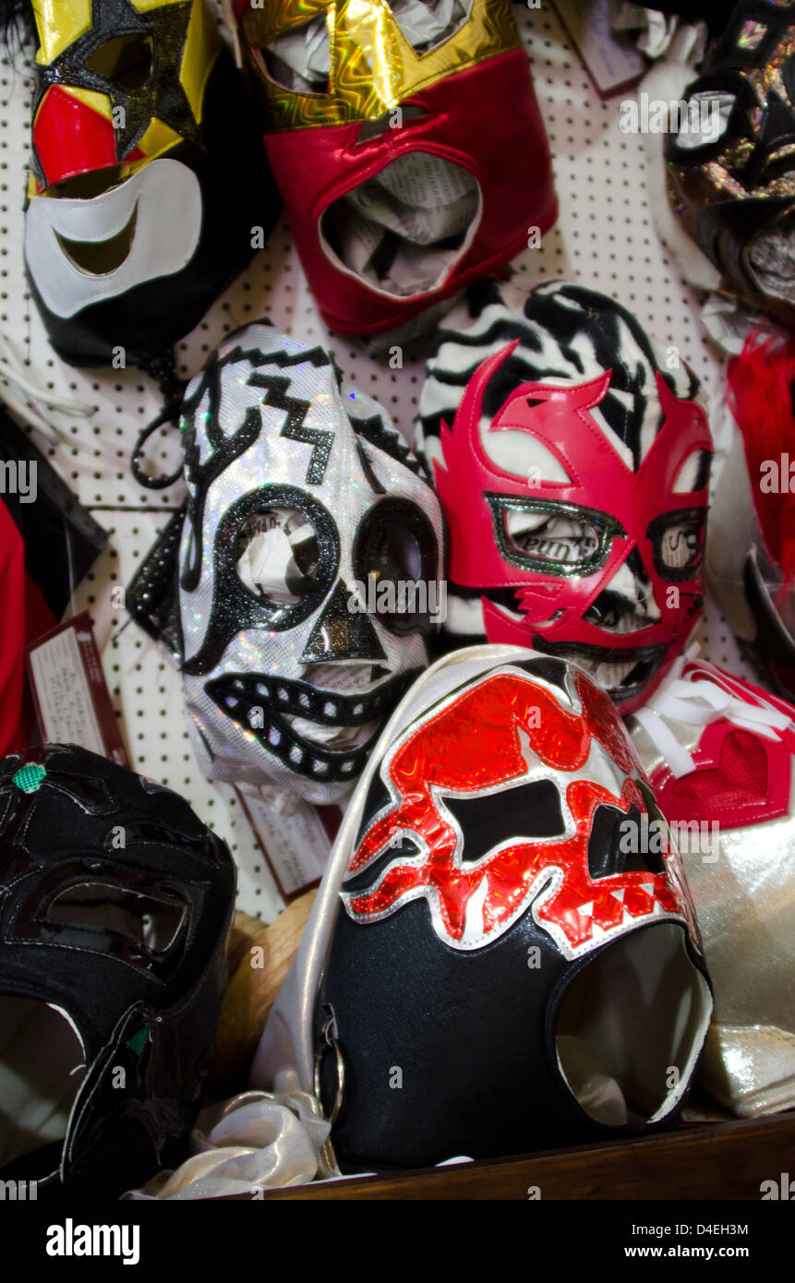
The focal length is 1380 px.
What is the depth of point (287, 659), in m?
0.72
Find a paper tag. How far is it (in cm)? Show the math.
Location: (73, 690)
Opposite edges: (54, 629), (94, 752)
Apparent span = √((94 - 54)² + (752 - 629)²) = 129 px
Real span ≈ 7.3 cm
Distance = focal length × real span / apparent span = 1380 × 7.3 / 129 = 78.1 cm
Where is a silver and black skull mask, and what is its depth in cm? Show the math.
Location: (298, 566)
Opposite edges: (291, 339), (309, 801)
Apparent span = √((309 - 291)² + (801 - 339)²) = 462 px
Real span ≈ 25.0 cm
Distance = focal length × real span / apparent span = 1380 × 25.0 / 462 = 74.7 cm
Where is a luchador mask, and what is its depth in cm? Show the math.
Location: (496, 931)
Opposite edges: (450, 1155), (542, 658)
Apparent span = √((542 - 450)² + (1155 - 658)²) = 505 px
Real span ≈ 23.8 cm
Distance = focal length × real span / apparent span = 1380 × 23.8 / 505 = 65.0 cm
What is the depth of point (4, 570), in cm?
73.9
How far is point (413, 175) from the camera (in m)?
0.86
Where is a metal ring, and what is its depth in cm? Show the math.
Location: (341, 1066)
Opposite edges: (324, 1007), (332, 1125)
Apparent span = √((332 - 324)² + (1125 - 1007)²) = 118 px
Real span ≈ 5.7 cm
Distance = focal length × real span / apparent span = 1380 × 5.7 / 118 = 66.7 cm
